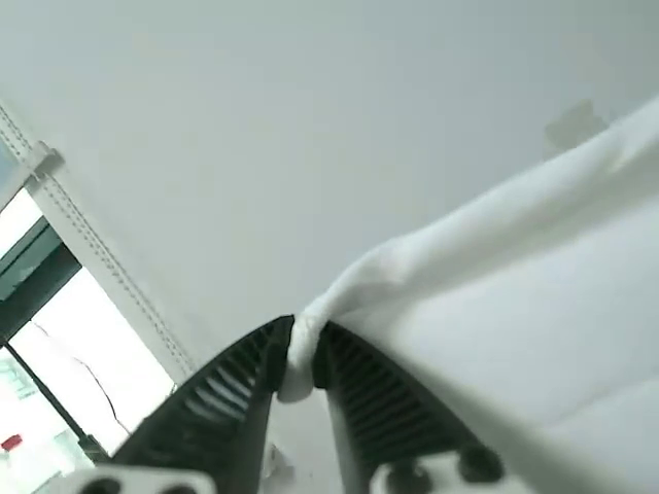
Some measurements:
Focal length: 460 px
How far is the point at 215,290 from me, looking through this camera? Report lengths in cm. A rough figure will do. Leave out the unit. 57
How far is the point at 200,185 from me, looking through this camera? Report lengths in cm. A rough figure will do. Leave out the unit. 56
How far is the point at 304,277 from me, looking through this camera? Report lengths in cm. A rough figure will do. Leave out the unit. 55
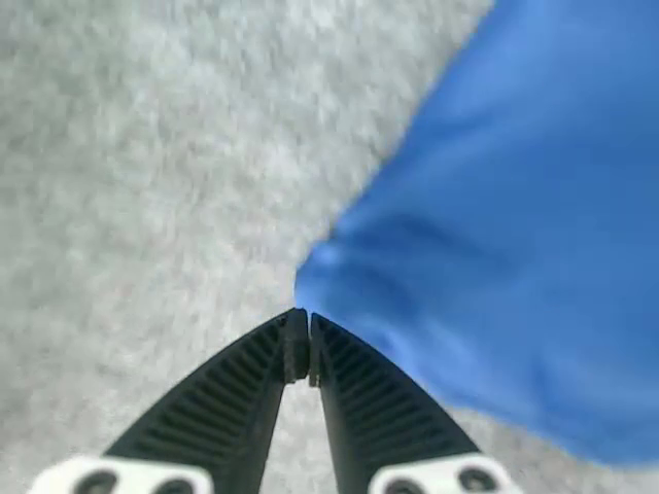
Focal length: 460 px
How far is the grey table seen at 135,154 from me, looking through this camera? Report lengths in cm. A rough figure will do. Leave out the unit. 14
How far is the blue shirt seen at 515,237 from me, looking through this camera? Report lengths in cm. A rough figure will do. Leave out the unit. 15
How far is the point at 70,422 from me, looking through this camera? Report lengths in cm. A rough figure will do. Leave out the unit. 21
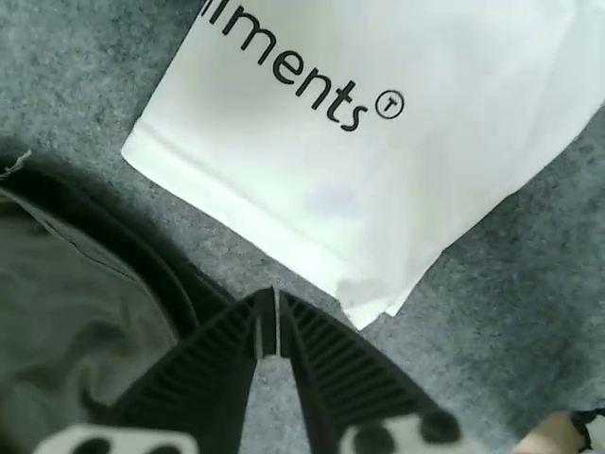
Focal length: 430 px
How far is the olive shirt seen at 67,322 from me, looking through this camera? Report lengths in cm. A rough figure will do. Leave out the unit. 21
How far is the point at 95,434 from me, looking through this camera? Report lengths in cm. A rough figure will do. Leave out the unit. 7
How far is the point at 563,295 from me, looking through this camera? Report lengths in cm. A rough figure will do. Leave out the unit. 21
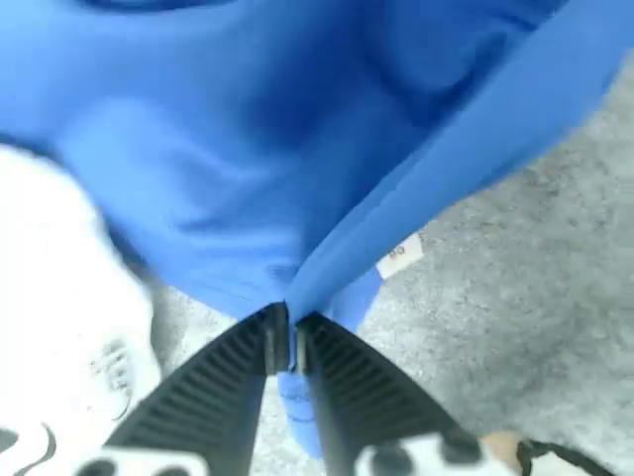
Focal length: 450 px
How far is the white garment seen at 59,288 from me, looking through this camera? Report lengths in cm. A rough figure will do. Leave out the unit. 16
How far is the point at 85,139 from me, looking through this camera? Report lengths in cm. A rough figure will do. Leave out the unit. 15
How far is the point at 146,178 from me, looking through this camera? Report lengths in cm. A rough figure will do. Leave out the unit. 15
